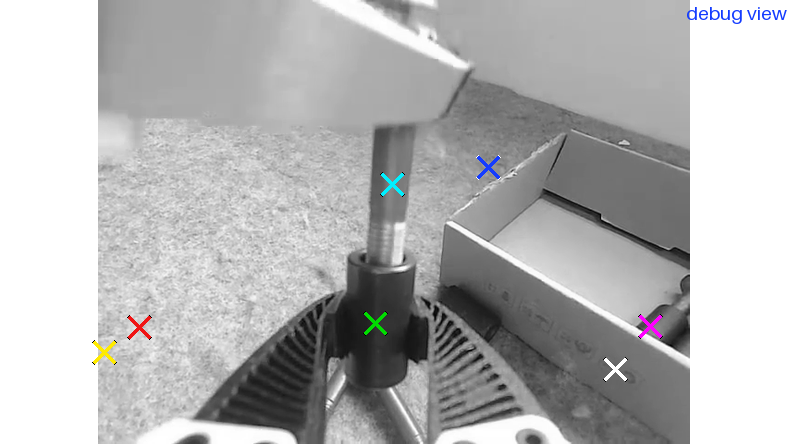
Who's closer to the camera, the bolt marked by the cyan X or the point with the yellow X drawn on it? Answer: It looks like the bolt marked by the cyan X is nearer.
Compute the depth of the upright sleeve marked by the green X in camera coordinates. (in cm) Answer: It's roughly 10.8 cm from the lens.
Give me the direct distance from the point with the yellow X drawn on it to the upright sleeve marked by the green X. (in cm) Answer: Looks like 20.5 cm.
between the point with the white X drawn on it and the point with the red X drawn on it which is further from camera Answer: The point with the red X drawn on it is the more distant one.
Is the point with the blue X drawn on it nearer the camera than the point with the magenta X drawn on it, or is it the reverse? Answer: Looks like the point with the magenta X drawn on it.
